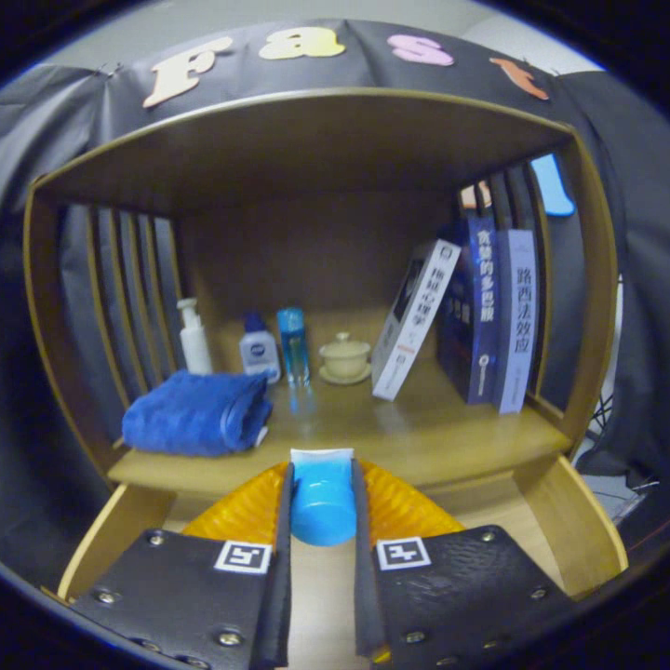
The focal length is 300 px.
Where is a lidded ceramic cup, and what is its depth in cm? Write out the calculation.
Position in the image: (344, 357)
Edge pixels: (321, 358), (368, 358)
Size in the image = 368 - 321 = 47 px
True size ~ 7.2 cm
Depth = focal length * true size / size in the image = 300 * 7.2 / 47 = 46.0 cm
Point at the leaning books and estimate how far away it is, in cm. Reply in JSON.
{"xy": [466, 312], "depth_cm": 35.1}
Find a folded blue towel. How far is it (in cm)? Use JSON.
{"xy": [196, 414], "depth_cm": 30.0}
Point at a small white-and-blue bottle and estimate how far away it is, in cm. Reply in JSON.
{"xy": [259, 348], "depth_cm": 48.8}
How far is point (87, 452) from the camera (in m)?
0.237
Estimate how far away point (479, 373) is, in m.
0.348
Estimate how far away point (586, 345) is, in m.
0.214
